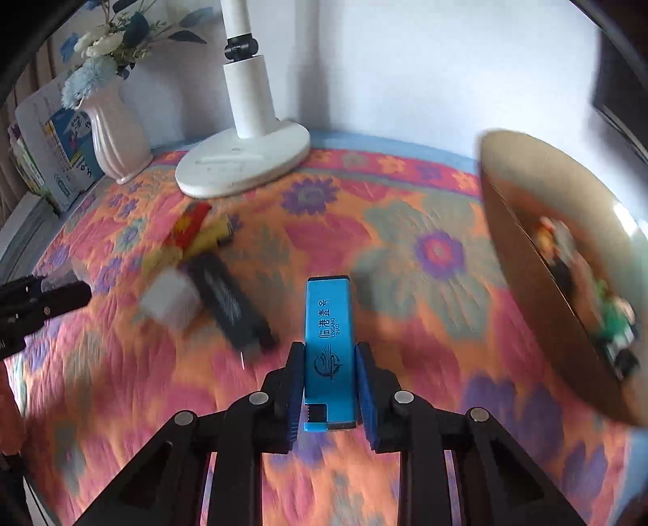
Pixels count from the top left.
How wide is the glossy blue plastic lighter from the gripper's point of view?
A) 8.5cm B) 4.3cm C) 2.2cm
C

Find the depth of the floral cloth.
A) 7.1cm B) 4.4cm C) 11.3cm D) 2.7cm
C

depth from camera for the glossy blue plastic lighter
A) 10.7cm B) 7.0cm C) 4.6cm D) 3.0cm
A

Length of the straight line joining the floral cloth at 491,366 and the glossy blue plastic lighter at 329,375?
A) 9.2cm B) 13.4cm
A

